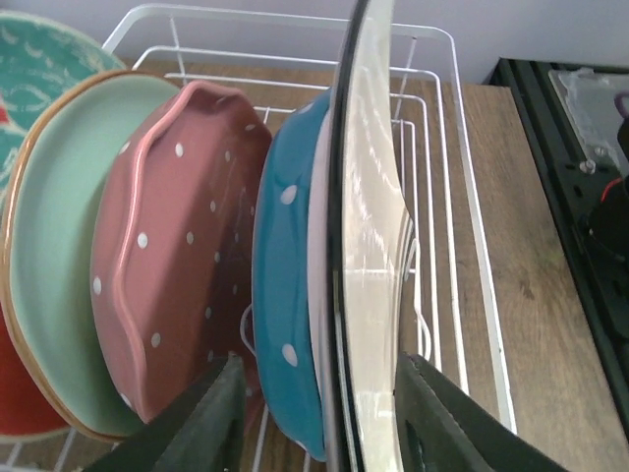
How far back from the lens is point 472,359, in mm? 300
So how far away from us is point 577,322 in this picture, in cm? 32.0
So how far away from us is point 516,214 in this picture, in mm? 385
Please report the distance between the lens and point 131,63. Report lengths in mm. 519
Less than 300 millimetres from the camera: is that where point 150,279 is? Yes
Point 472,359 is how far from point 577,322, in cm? 10.2
